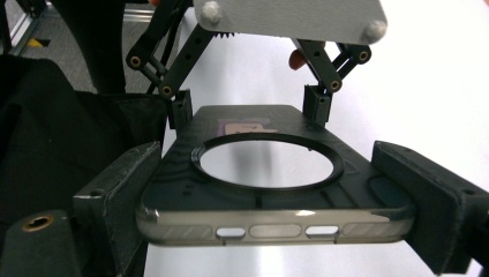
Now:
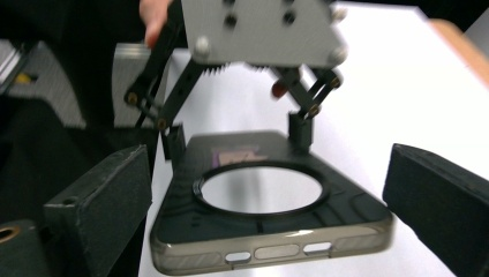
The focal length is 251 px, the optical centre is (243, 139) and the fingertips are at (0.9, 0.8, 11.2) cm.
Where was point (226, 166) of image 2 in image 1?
[230, 136]
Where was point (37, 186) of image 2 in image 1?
[48, 150]
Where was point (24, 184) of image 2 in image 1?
[35, 147]
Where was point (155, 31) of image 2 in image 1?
out of view
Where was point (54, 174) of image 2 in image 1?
[65, 139]
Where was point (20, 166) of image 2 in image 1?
[30, 130]
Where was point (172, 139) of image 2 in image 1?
[177, 106]
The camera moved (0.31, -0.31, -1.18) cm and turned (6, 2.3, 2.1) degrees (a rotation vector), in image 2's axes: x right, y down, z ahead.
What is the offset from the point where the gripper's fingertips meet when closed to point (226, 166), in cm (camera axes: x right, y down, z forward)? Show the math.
Match in image 1: (230, 136)
Lens distortion: small
Corrected for the turn = (230, 136) rotated by (-6, -2.3, -2.1) degrees = (220, 163)
Shift in x = 220 - 226 = -6 px, too small to triangulate
Depth by eye ~ 14.4 cm
Right of the camera = (x - centre x) * depth / focal length = (226 - 243) * 14.4 / 251 = -1.0 cm
Down from the camera = (y - centre y) * depth / focal length = (166 - 139) * 14.4 / 251 = 1.5 cm
Offset = (right, down, depth) - fingertips = (-1.0, 1.5, 14.4) - (0.9, 0.8, 11.2) = (-1.9, 0.7, 3.2) cm
Between the fingers? no
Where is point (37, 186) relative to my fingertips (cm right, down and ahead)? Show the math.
Match in image 1: (48, 150)
Lens distortion: small
Corrected for the turn = (48, 150) rotated by (-6, -2.3, -2.1) degrees = (30, 185)
Shift in x = 30 - 37 = -7 px, too small to triangulate
Depth by eye ~ 22.3 cm
Right of the camera ~ -18.5 cm
Down from the camera ~ 4.2 cm
Offset = (right, down, depth) - fingertips = (-18.5, 4.2, 22.3) - (0.9, 0.8, 11.2) = (-19.4, 3.4, 11.1) cm
Between the fingers? no
